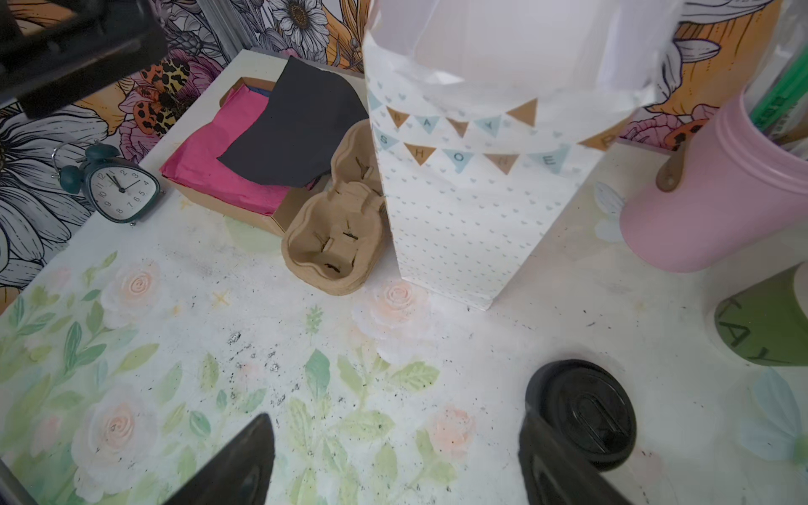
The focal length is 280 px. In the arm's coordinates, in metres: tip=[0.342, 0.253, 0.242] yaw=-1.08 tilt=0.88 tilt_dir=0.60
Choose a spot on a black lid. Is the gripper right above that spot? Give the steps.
Black lid: at (579, 398)
Spot straight below the gripper: (423, 407)
Error right in the image: about 0.144 m
Error up in the image: about 0.007 m
Image right, in the arm's axes = (cos(yaw), sin(yaw)) = (cos(-1.08), sin(-1.08)) = (0.471, -0.882)
Image up, in the arm's axes = (-sin(yaw), cos(yaw)) = (0.882, 0.471)
Move = error right * image right + error up * image up = 0.144 * (0.471, -0.882) + 0.007 * (0.882, 0.471) = (0.074, -0.124) m
Target = tip + move = (0.342, 0.253) + (0.074, -0.124) = (0.416, 0.129) m
Distance to move = sqrt(0.074^2 + (-0.124)^2) = 0.144 m
Lined up (within 0.02 m)? 0.144 >= 0.02, so no
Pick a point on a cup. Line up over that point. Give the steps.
Cup: at (716, 200)
Spot straight below the gripper: (423, 407)
Error right in the image: about 0.264 m
Error up in the image: about 0.153 m
Image right, in the arm's axes = (cos(yaw), sin(yaw)) = (cos(-1.08), sin(-1.08)) = (0.471, -0.882)
Image up, in the arm's axes = (-sin(yaw), cos(yaw)) = (0.882, 0.471)
Move = error right * image right + error up * image up = 0.264 * (0.471, -0.882) + 0.153 * (0.882, 0.471) = (0.259, -0.161) m
Target = tip + move = (0.342, 0.253) + (0.259, -0.161) = (0.601, 0.092) m
Distance to move = sqrt(0.259^2 + (-0.161)^2) = 0.305 m
Lined up before moving (within 0.02 m)? 0.305 >= 0.02, so no
